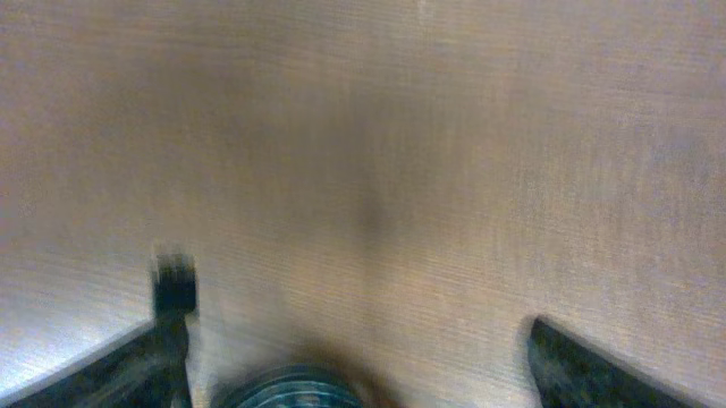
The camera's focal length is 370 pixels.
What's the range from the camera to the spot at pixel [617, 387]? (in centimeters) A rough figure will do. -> Maybe 6 centimeters.
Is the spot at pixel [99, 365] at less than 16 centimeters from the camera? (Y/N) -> Y
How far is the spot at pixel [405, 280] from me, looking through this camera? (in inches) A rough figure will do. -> The spot at pixel [405, 280] sits about 7 inches away.
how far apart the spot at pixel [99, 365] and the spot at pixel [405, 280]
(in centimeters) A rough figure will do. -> It's about 14 centimeters.
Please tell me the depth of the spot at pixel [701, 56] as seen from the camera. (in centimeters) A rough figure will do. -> The depth is 19 centimeters.
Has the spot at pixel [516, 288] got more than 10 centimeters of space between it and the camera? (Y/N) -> Y
